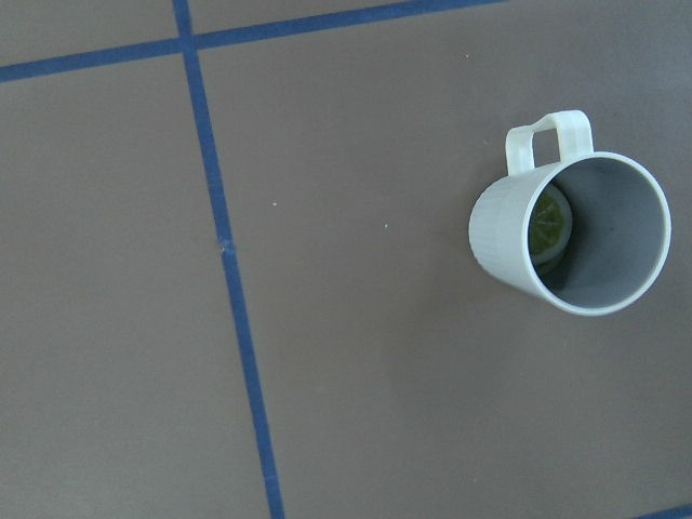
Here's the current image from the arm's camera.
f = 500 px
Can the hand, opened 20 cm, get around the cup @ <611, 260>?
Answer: Yes.
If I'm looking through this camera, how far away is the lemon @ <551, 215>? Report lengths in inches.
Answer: Approximately 13 in.
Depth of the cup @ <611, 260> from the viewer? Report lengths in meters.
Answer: Approximately 0.30 m.
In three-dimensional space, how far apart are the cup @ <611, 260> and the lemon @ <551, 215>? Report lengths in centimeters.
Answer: Approximately 5 cm.
